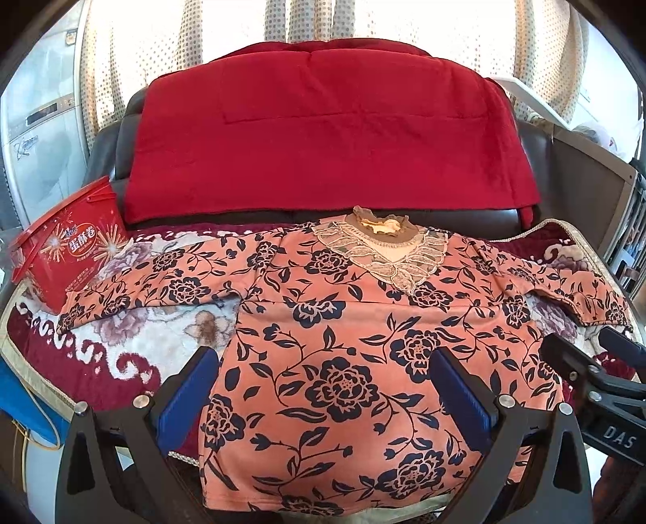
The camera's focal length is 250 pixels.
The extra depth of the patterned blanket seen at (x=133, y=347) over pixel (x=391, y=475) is 82 mm.
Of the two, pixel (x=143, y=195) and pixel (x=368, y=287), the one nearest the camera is pixel (x=368, y=287).
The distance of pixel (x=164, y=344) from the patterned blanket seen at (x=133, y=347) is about 46 mm.
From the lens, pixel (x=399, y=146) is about 520 mm away.
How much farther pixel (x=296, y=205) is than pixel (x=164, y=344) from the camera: 299 mm.
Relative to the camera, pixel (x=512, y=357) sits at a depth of 226 mm.
